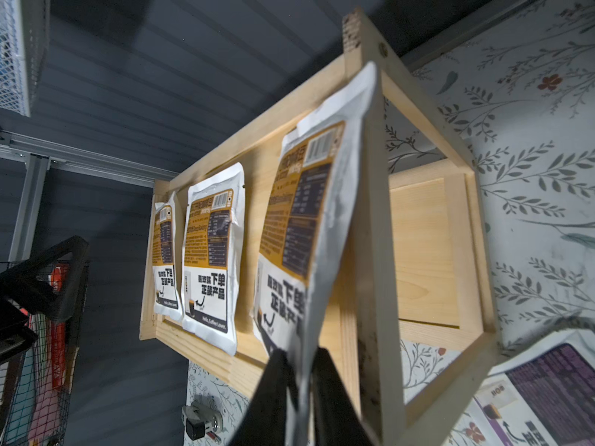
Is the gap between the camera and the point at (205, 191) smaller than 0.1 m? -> No
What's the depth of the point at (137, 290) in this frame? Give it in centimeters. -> 70.5 cm
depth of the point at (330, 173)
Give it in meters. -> 0.095 m
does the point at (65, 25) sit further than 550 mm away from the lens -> No
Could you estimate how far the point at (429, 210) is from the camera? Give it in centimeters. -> 27.5 cm
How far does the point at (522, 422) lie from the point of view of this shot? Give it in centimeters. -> 21.0 cm
